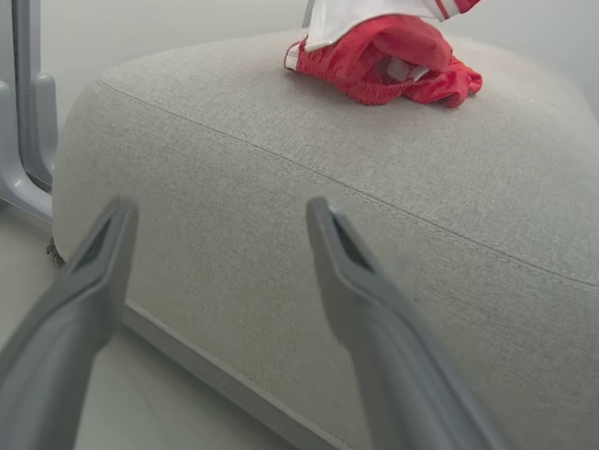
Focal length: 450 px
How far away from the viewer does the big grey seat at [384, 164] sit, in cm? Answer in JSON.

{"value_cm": 35.1}

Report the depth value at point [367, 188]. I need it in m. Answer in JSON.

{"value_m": 0.339}

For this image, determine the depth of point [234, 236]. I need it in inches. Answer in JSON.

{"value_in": 14.5}

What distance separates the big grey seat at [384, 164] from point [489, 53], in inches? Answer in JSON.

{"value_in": 23.3}

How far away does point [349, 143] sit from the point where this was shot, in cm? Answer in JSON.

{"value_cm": 36.4}

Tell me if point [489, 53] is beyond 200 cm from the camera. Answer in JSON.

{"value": false}

